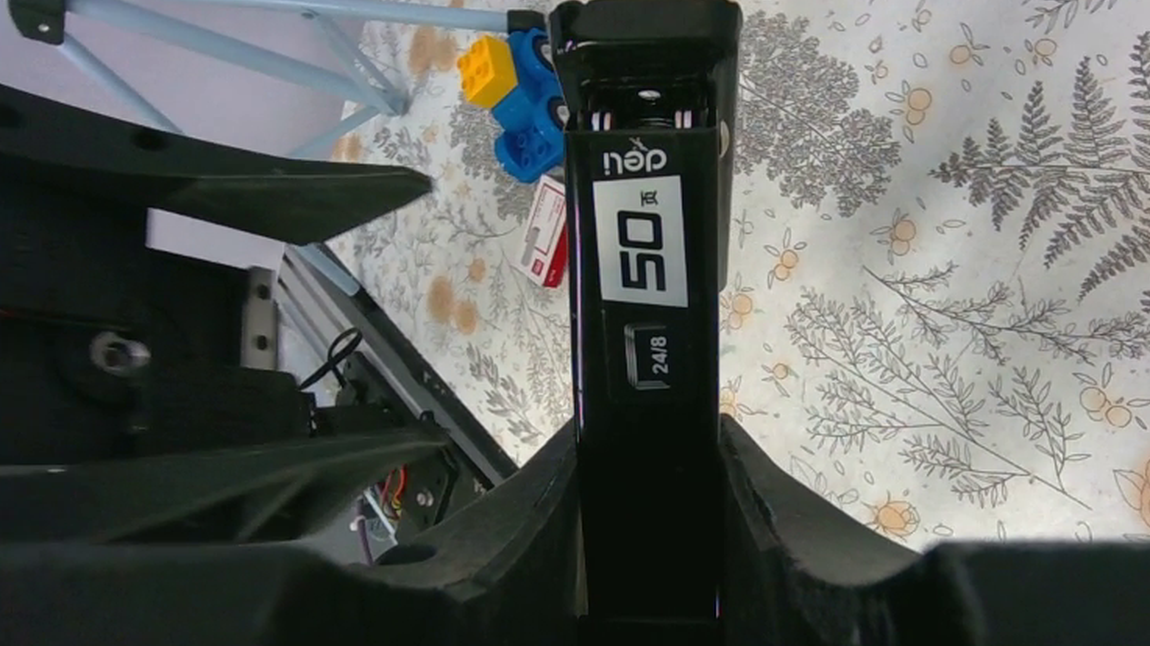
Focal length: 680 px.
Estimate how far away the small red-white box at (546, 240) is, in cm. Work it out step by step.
Physical size ≈ 6.8 cm
Edge pixels: (537, 283), (559, 182)
Apparent size = √((559 − 537)² + (283 − 182)²) = 103 px
Distance = focal length × physical size / apparent size = 680 × 6.8 / 103 = 44.9 cm
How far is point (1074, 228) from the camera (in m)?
0.27
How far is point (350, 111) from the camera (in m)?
0.65
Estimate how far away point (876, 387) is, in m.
0.32
